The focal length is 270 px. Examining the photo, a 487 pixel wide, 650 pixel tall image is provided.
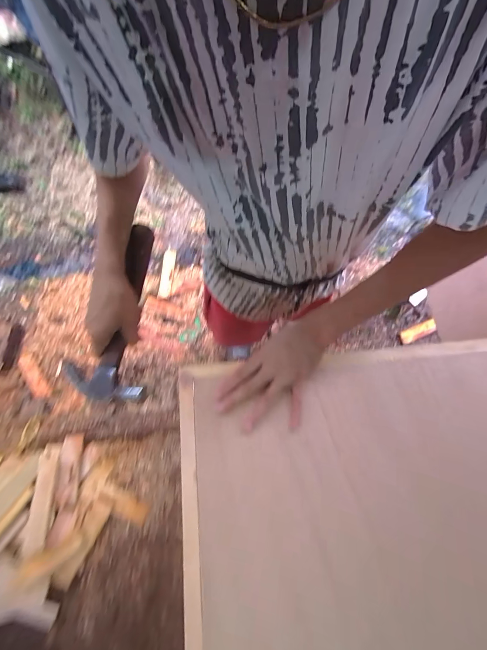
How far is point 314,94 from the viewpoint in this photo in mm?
208

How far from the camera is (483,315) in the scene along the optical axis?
3.324ft

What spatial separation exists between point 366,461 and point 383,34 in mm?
439

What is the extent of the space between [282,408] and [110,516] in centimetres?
108.0

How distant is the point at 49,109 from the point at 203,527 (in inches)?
105.33

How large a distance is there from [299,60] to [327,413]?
386mm

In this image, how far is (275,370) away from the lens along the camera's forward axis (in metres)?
0.39

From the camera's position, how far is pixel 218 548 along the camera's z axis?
0.34 meters

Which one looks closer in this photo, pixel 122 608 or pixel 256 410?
pixel 256 410

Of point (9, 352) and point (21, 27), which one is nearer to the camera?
point (9, 352)

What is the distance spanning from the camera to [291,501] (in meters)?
0.36

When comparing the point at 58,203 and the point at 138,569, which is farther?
the point at 58,203

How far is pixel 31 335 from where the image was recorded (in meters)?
1.39

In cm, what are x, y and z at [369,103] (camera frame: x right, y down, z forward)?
(10.3, -18.1, 21.8)

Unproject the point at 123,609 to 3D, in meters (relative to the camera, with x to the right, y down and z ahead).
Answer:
(-0.445, 1.055, 0.990)

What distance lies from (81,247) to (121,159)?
4.830 ft

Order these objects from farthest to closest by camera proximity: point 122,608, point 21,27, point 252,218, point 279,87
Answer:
point 21,27, point 122,608, point 252,218, point 279,87

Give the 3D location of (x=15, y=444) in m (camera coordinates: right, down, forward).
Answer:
(-0.916, 0.481, 1.073)

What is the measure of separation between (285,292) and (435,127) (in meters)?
0.32

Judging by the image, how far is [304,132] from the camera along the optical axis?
23.6 cm

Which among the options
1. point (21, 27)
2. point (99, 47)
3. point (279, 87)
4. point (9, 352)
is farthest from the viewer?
point (21, 27)

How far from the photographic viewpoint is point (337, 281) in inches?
24.31

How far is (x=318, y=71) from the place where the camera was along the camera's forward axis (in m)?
0.19
